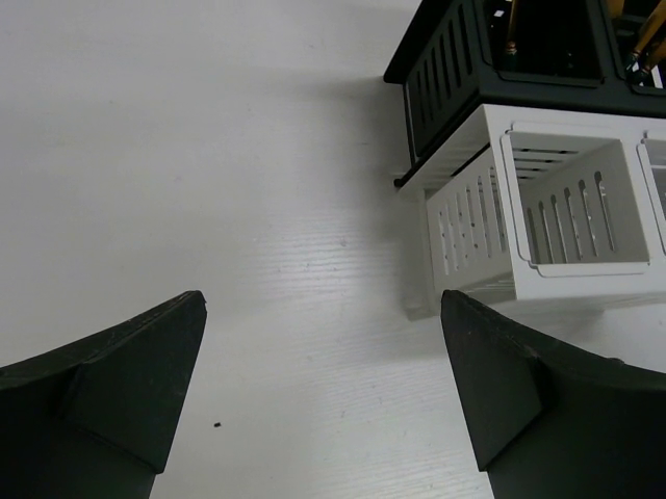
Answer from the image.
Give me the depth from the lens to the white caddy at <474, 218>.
248 millimeters
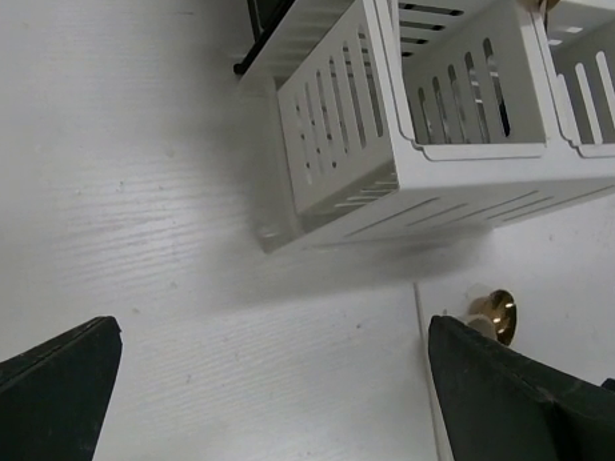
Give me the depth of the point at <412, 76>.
311 millimeters
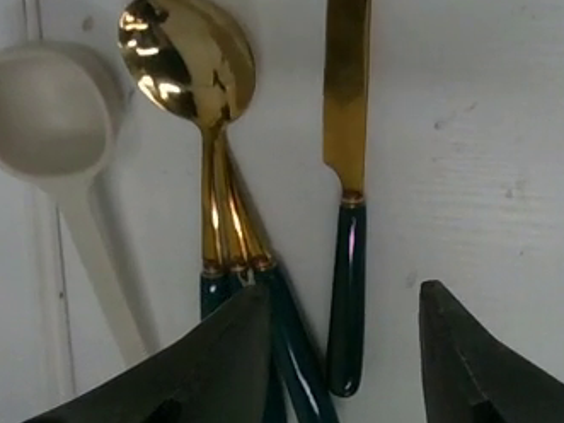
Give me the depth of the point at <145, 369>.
99 millimeters
